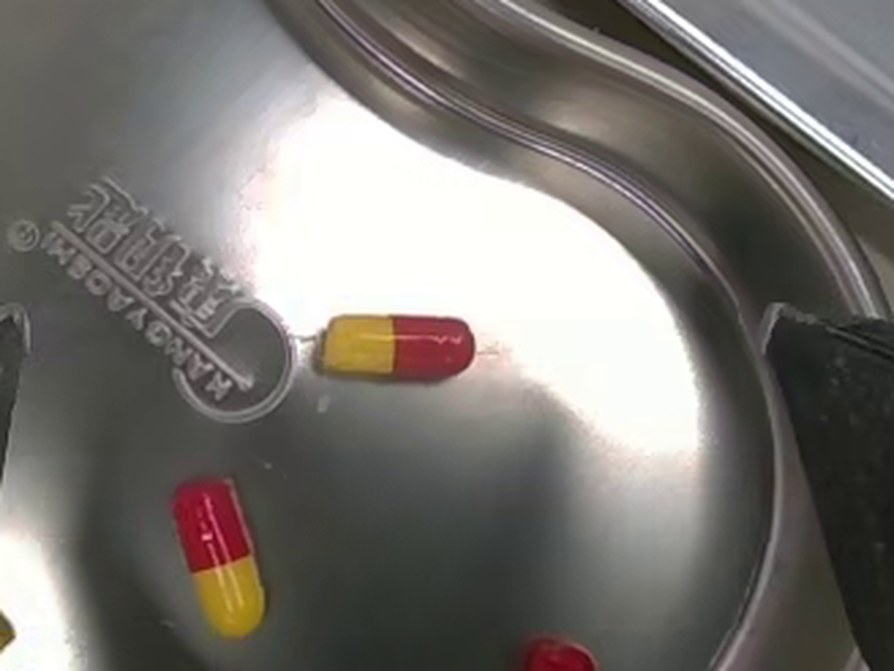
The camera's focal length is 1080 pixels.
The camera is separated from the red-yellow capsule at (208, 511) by 5.1 inches.
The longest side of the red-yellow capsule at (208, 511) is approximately 0.8 inches.
